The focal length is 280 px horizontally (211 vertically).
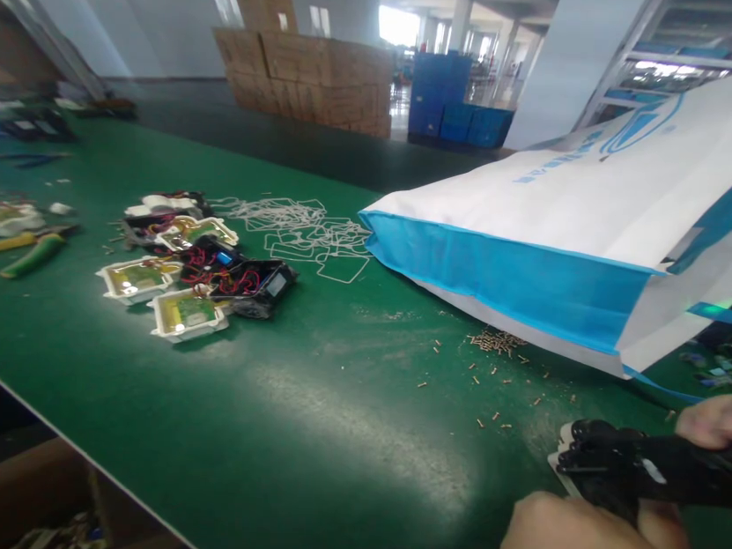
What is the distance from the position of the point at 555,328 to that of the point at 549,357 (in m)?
0.127

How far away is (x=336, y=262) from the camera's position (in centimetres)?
46.1

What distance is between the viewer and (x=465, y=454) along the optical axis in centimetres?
21.9

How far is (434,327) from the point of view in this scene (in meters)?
0.339

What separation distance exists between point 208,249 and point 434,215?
0.318 meters

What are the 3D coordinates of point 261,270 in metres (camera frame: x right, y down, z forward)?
(-0.132, -0.005, 0.399)

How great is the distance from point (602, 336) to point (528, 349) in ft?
0.445

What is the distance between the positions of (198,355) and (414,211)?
327 millimetres

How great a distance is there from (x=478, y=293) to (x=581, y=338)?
0.113 metres

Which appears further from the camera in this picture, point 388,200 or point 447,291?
point 388,200

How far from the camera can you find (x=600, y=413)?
237mm

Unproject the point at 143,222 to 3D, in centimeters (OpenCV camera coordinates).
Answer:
(-32.4, -10.2, 48.9)

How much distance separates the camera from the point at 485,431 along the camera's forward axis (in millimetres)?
233

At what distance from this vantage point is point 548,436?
0.225m

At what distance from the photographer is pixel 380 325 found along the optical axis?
34.7 cm

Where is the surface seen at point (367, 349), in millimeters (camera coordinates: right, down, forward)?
(4, 113, 316)

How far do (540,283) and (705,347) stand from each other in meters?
0.324

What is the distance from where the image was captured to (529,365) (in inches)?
11.31

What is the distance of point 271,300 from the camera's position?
0.352 m
